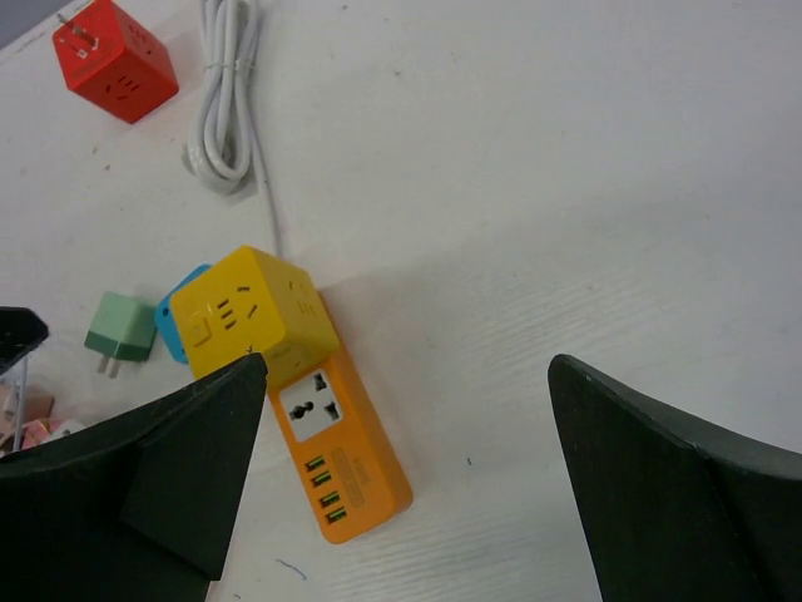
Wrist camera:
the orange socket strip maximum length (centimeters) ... 9.5
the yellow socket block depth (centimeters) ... 24.7
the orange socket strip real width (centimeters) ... 5.4
